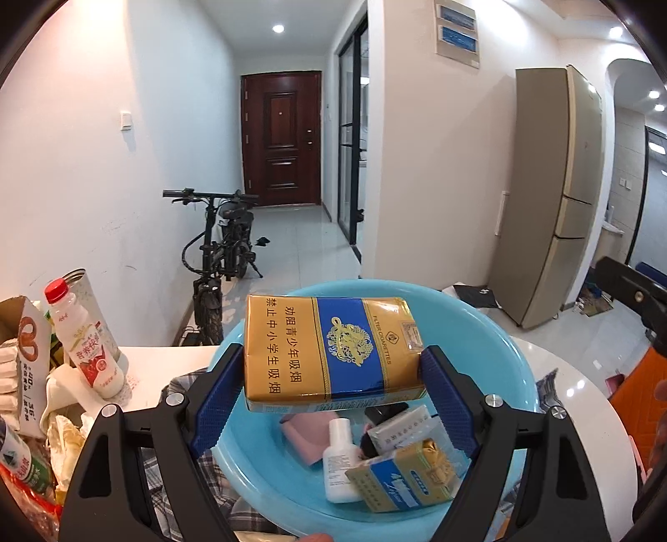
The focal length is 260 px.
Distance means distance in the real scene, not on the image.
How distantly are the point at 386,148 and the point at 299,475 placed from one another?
4.511 ft

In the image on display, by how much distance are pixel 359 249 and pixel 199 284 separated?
159.8 centimetres

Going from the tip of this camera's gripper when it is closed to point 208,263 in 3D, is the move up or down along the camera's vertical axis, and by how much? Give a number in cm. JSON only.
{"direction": "up", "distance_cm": 10.8}

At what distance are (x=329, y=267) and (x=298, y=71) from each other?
9.791 feet

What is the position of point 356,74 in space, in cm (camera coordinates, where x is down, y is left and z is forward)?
(-177.5, -21.5, 169.5)

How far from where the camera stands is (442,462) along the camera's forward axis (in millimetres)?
129

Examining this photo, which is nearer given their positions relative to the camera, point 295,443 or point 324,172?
point 295,443

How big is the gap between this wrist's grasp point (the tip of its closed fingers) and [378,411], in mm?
168

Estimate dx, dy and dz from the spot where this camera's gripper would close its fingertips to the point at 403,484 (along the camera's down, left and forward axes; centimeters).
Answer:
(11.5, -5.2, 0.5)

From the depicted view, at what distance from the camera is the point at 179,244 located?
1458 millimetres

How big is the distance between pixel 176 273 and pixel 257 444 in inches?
59.93

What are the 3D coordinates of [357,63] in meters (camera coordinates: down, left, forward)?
(-1.863, -0.222, 1.638)

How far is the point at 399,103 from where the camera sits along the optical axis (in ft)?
3.534

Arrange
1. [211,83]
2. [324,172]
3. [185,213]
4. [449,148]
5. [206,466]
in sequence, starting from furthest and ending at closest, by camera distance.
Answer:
[324,172], [211,83], [185,213], [449,148], [206,466]

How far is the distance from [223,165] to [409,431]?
288.1 cm

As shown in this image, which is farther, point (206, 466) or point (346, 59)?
point (346, 59)

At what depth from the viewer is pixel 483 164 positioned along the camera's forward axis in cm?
129.0

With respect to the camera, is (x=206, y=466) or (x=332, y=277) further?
(x=332, y=277)

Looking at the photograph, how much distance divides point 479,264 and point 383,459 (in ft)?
6.078

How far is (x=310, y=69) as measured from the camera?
2767 millimetres

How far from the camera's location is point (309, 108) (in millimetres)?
3118

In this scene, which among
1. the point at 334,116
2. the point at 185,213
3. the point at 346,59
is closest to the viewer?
the point at 185,213

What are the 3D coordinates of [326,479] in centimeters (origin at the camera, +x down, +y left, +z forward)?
(18.5, 0.5, 18.1)

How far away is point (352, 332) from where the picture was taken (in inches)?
4.53

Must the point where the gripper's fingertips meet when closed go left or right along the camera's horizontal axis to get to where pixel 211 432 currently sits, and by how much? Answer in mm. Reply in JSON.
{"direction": "left", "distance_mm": 41}

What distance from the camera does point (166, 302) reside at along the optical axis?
1238 mm

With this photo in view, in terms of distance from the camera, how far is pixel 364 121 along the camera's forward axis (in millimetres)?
2051
